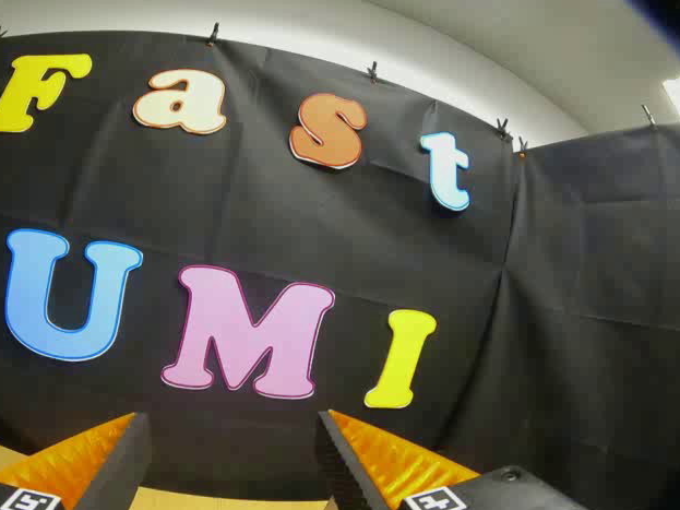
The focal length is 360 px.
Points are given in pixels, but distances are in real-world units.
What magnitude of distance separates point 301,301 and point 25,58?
940mm

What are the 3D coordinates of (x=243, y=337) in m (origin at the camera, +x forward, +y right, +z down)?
(0.661, -0.182, 0.186)

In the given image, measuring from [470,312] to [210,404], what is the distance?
2.233ft

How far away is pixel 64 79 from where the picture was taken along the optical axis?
1.694ft

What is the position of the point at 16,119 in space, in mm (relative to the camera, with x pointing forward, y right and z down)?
(476, -650, -364)

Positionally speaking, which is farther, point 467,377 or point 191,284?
point 467,377

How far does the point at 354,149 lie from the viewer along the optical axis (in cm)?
76.5

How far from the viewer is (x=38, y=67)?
486mm

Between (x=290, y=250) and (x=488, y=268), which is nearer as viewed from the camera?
(x=290, y=250)

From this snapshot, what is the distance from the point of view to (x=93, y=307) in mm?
552

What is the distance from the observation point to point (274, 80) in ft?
2.306

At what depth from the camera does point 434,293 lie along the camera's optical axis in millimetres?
841

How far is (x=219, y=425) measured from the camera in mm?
642

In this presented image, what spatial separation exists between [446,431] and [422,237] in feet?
2.089

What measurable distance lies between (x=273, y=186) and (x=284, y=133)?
138 mm

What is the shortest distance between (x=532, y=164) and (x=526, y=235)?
0.267m

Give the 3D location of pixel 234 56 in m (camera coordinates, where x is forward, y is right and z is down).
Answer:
(0.670, -0.199, -0.522)

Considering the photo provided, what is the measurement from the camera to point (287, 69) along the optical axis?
72.2cm

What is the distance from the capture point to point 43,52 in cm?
48.8

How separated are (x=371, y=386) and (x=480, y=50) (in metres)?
1.380

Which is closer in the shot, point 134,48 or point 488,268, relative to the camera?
point 134,48
